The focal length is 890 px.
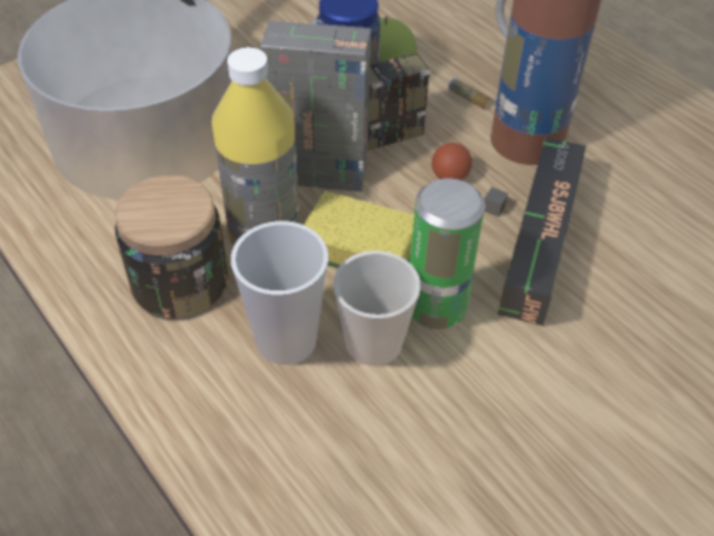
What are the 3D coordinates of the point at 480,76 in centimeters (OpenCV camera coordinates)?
(13.8, -21.3, 99.3)

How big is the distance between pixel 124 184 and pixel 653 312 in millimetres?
497

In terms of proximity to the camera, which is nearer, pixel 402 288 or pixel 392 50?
pixel 402 288

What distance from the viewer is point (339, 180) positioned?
862mm

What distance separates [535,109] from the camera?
84.6 centimetres

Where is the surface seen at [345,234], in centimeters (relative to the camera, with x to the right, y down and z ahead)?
(-1.0, -3.0, 79.2)

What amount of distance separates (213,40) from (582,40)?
367 mm

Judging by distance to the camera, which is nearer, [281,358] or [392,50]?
[281,358]

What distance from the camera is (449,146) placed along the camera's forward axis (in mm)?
858

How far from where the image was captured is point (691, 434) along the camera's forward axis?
0.703 metres

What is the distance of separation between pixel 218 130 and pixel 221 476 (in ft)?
0.901

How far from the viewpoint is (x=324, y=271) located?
66.7 cm

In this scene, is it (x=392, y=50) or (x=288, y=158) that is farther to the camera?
(x=392, y=50)

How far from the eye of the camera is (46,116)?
2.651 feet

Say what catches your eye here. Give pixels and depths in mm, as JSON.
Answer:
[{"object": "can", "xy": [445, 250], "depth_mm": 682}, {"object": "bottle", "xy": [552, 17], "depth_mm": 771}, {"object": "cup", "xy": [281, 270], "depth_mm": 729}, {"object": "sponge", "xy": [359, 228], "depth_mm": 796}]

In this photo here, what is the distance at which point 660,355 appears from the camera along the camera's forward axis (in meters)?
0.750

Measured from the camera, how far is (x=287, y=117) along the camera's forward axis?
72.4cm

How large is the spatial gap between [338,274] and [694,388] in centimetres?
30.4
